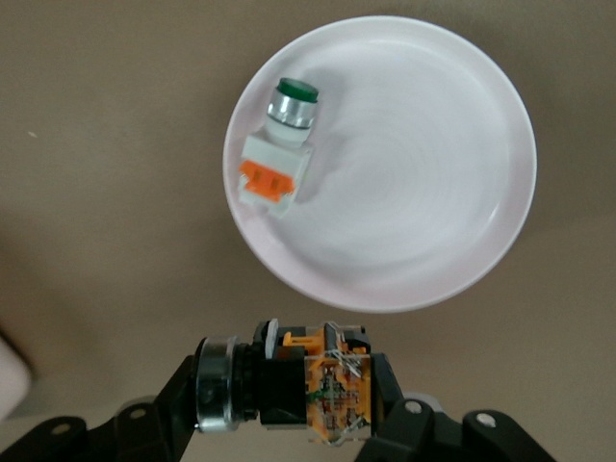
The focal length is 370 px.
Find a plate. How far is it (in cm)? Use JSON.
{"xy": [414, 199], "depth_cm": 24.0}
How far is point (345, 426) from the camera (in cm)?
13.4
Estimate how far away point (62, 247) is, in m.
0.336
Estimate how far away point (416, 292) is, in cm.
26.2
